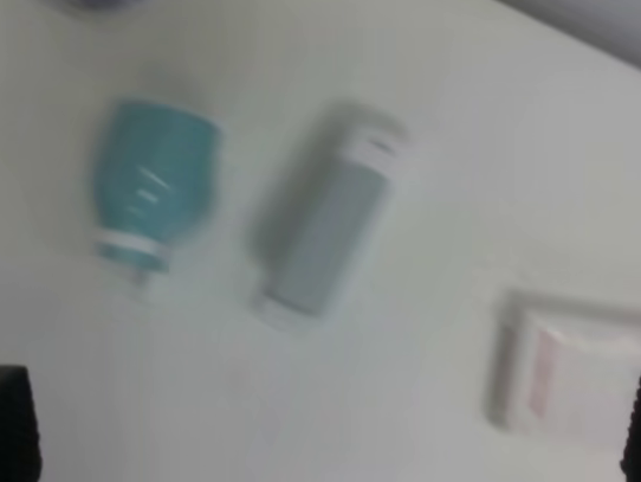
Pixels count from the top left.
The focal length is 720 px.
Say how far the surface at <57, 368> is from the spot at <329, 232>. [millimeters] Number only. 187
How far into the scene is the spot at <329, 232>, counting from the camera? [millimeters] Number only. 455
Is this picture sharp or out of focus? The picture is out of focus, with soft, blurry edges on the objects.
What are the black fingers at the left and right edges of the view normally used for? Gripping and picking up objects
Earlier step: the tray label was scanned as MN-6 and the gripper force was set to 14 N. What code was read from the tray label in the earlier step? The tray label was read as MN-6.
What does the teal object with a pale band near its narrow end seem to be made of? It seems to be made of smooth, slightly shiny plastic.
